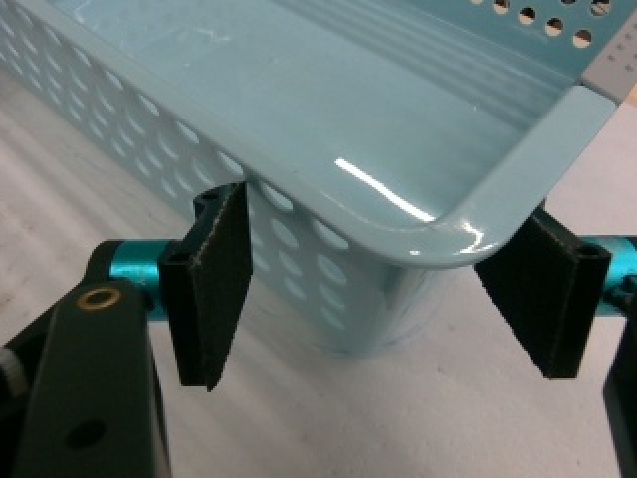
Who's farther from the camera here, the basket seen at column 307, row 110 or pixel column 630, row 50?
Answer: the basket seen at column 307, row 110
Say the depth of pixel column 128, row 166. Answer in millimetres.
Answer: 176 mm
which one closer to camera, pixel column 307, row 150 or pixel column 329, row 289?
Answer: pixel column 329, row 289
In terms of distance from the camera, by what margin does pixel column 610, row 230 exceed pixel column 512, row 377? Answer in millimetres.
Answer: 36 mm
